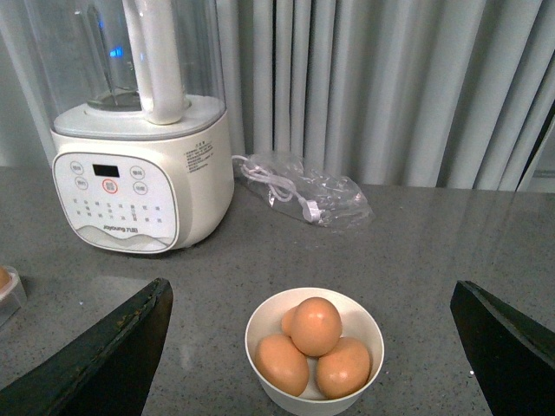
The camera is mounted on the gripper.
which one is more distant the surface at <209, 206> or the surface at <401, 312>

the surface at <209, 206>

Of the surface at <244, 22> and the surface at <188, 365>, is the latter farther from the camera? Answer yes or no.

no

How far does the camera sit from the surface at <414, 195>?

about 24.8 in

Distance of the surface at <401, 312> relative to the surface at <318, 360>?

about 5.4 in

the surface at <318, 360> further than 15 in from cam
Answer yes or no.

no

